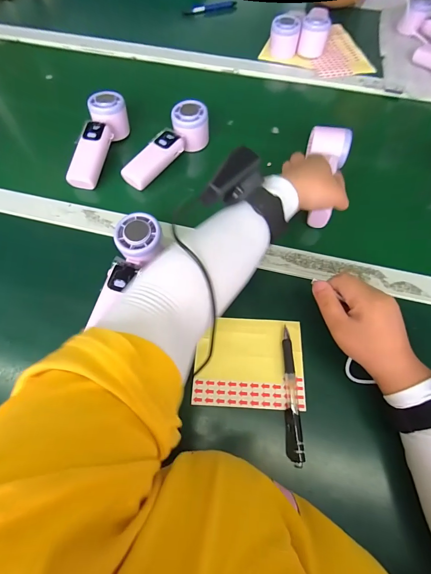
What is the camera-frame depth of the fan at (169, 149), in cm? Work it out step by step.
Edges: (206, 106), (137, 190)
True size across the line of sight ≈ 16.7 cm
Size in pixels = √((206 − 137)² + (190 − 106)²) = 109 px
Focal length ≈ 310 px
Distance = focal length × true size ÷ size in pixels = 310 × 16.7 ÷ 109 = 47.5 cm
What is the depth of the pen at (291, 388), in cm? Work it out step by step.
Edges: (289, 335), (295, 467)
True size across the line of sight ≈ 14.1 cm
Size in pixels = √((295 − 289)² + (467 − 335)²) = 132 px
Distance = focal length × true size ÷ size in pixels = 310 × 14.1 ÷ 132 = 33.1 cm
